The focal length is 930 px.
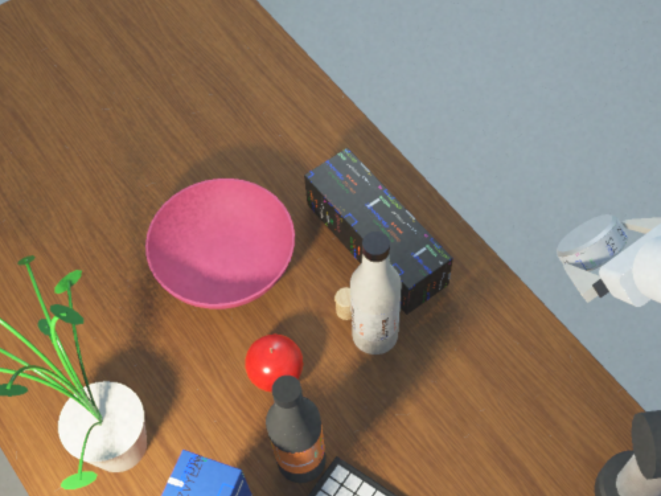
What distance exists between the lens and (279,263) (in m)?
1.247

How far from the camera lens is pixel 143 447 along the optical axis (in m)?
1.120

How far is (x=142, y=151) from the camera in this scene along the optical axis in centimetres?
137.8

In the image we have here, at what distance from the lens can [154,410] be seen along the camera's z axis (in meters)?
1.171

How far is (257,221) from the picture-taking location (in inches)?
50.86

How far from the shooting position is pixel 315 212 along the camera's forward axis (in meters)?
1.308

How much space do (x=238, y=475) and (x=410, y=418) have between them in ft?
0.947

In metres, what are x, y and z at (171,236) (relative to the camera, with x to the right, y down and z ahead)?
(-0.216, -0.016, 1.275)

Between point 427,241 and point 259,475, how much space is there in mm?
363

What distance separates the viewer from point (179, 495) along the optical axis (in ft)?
3.054

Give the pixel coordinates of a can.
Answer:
(592, 242)

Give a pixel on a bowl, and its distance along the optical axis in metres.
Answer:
[220,244], 1.288 metres

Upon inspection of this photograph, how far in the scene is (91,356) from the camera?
121.3 centimetres

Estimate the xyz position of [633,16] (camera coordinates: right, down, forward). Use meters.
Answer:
(0.797, -0.607, 2.456)
